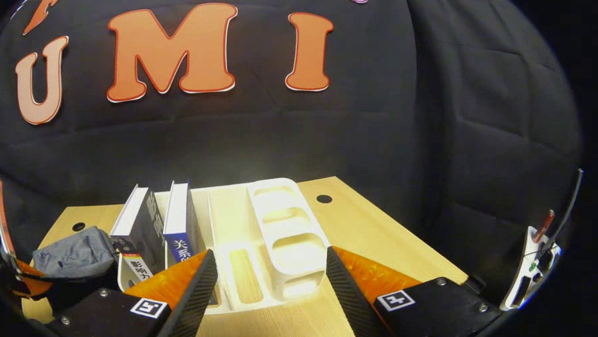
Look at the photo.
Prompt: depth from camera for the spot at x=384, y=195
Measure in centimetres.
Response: Approximately 106.2 cm.

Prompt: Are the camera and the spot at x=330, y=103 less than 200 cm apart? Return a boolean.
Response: True

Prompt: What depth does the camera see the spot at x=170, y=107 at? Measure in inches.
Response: Around 18.8 in.

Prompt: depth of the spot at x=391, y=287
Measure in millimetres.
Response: Around 87 mm.

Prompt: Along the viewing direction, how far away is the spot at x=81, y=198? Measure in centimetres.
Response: 45.8 cm.

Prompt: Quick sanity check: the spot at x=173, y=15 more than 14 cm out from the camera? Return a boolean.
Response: True

